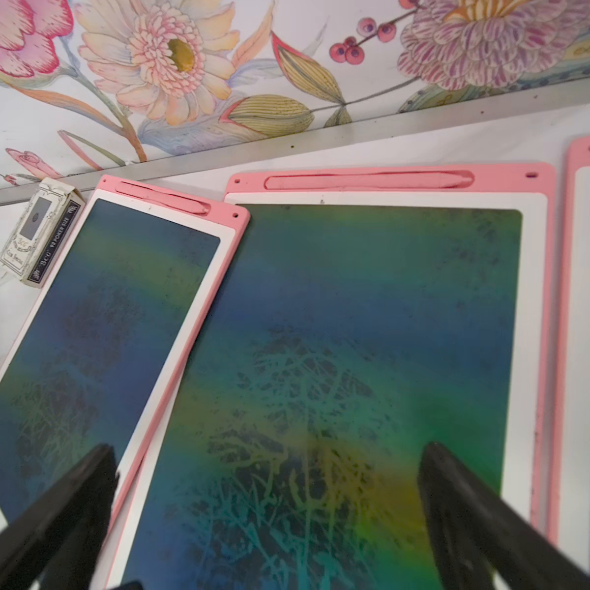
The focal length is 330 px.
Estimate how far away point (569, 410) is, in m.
0.13
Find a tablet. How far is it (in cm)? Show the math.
Location: (371, 339)
Opposite edges: (183, 376), (538, 395)
Size in the image = sqrt((538 - 183)^2 + (395 - 376)^2) = 356 px
Real size: about 18.0 cm
Depth = focal length * real size / size in the image = 330 * 18.0 / 356 = 16.7 cm
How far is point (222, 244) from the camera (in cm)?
23.1
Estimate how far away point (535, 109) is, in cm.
18.5
